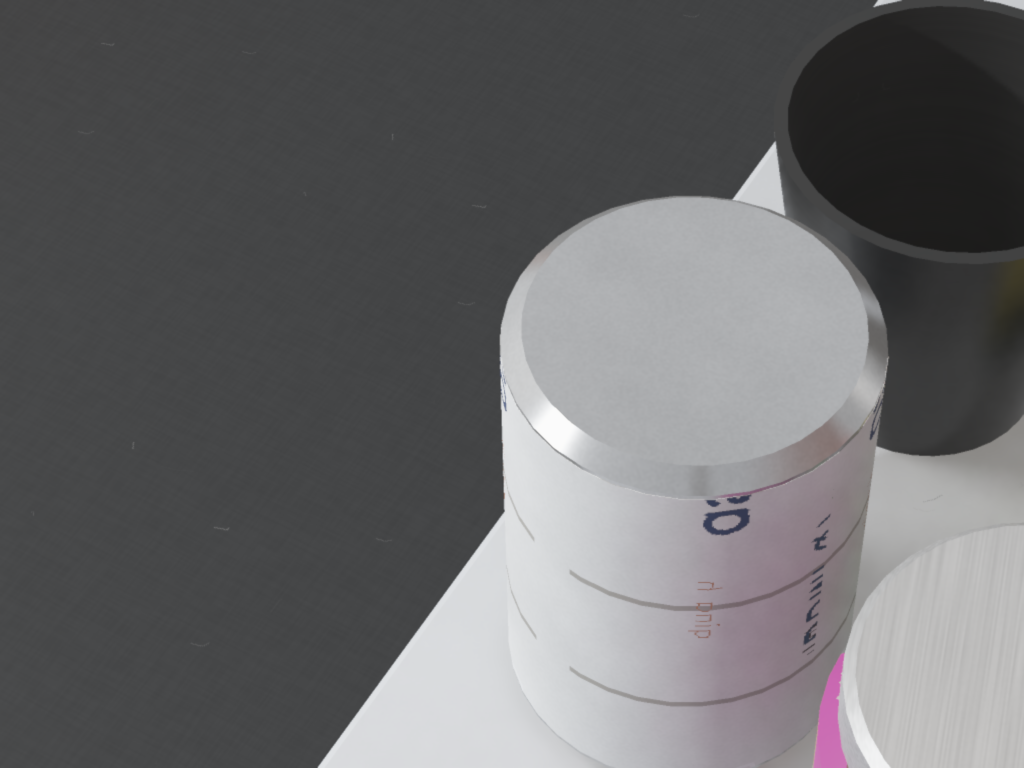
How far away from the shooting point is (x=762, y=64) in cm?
181.1

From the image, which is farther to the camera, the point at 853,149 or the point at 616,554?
the point at 853,149

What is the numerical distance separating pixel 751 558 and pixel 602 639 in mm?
43

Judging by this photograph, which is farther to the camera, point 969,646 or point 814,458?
point 814,458

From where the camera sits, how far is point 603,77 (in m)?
1.806

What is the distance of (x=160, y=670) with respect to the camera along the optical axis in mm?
1541

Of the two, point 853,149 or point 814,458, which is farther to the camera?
point 853,149

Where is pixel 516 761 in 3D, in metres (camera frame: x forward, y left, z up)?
(0.622, -0.001, -0.081)

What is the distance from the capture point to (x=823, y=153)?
25.92 inches

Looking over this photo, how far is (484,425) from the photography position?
163.9cm

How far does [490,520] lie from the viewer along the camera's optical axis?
1.598 meters

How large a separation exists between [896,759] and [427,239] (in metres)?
1.262

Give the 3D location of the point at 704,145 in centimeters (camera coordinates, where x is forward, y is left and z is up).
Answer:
(176.9, -11.7, 14.5)

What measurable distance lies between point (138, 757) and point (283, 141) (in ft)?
1.436

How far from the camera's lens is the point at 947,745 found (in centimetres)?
47.9

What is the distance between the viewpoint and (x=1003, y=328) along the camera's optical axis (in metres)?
0.624

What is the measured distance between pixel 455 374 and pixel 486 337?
0.106 ft

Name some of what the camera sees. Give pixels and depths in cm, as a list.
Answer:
- cup (928, 177): 67.9 cm
